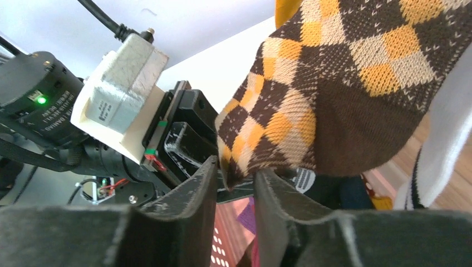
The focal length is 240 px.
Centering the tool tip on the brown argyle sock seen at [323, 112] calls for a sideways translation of 1.7 in to the right.
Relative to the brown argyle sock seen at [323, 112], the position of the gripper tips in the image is lower.
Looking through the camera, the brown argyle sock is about 4.4 in away.
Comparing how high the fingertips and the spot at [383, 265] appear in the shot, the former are higher.
